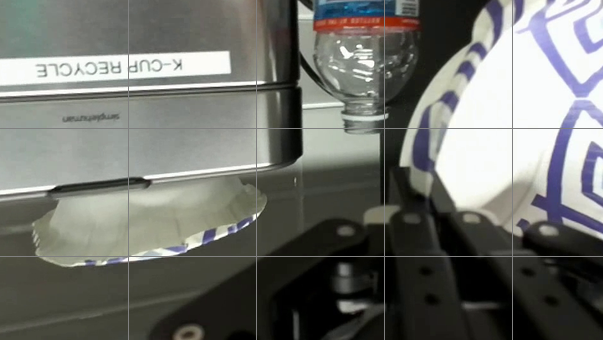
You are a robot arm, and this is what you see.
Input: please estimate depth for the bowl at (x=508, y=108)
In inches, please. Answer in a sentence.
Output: It's about 7.2 inches away.
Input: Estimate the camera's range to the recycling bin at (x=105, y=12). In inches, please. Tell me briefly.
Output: Estimated at 9.3 inches.
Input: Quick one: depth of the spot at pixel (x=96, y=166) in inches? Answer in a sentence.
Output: It's about 9.8 inches away.
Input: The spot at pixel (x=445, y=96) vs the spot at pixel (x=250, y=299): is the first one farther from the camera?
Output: Yes
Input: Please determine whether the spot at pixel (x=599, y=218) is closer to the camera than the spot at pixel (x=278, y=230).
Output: Yes
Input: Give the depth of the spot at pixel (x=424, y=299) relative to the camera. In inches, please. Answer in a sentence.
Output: It's roughly 3.5 inches from the lens.
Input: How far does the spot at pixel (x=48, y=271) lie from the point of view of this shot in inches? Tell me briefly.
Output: Maybe 20.4 inches.
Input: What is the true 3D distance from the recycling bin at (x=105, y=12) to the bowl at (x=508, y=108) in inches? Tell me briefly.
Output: Close to 7.7 inches.
